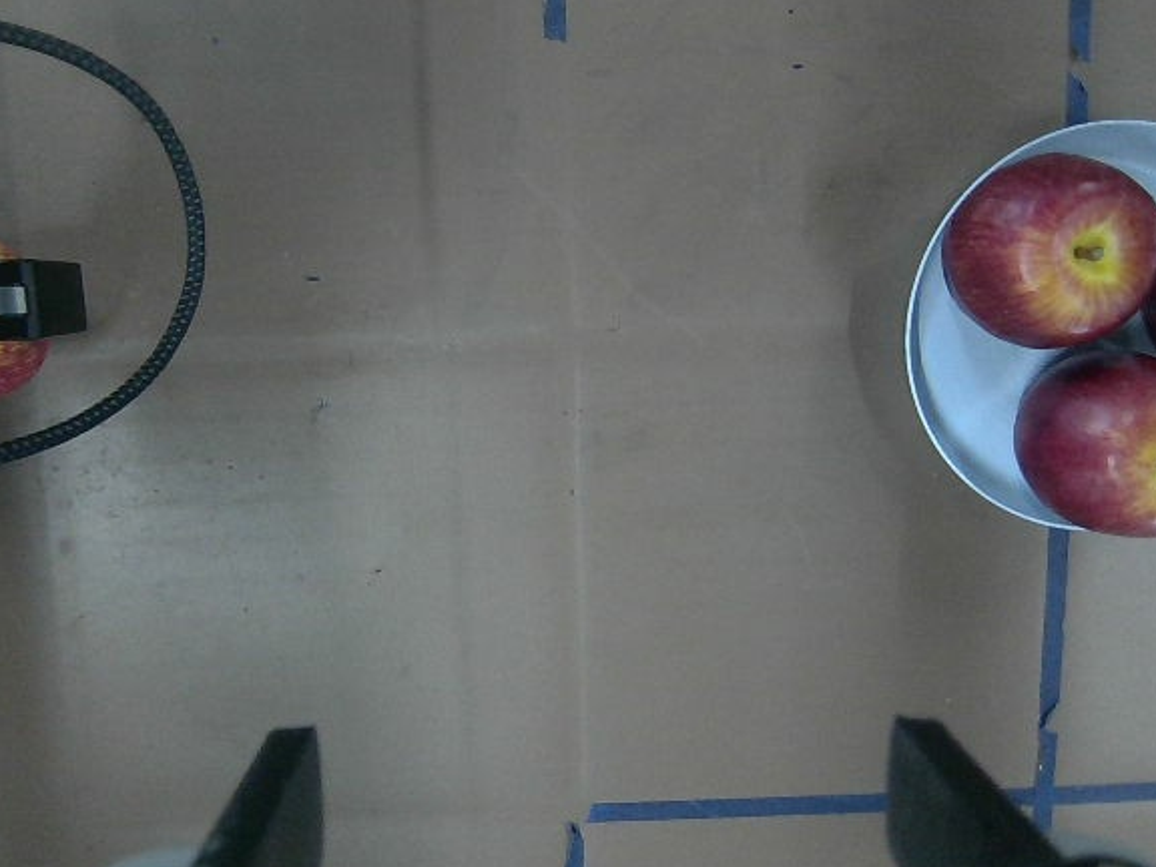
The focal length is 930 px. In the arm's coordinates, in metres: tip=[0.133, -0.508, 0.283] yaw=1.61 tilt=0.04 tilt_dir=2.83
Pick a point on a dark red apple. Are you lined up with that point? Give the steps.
Dark red apple: pixel (1094, 414)
Spot straight below the gripper: (553, 492)
Offset right in the image ≈ 0.222 m
Offset up in the image ≈ 0.036 m
Image right, in the arm's axes = (cos(yaw), sin(yaw)) = (cos(1.61), sin(1.61)) = (-0.039, 0.999)
Image up, in the arm's axes = (-sin(yaw), cos(yaw)) = (-0.999, -0.039)
Move = offset right · image right + offset up · image up = 0.222 · (-0.039, 0.999) + 0.036 · (-0.999, -0.039) = (-0.045, 0.220) m
Target = tip + move = (0.133, -0.508) + (-0.045, 0.220) = (0.088, -0.288) m
Length of the move = √((-0.045)² + 0.220²) = 0.225 m
Lined up (within 0.02 m)? 0.225 ≥ 0.02, so no
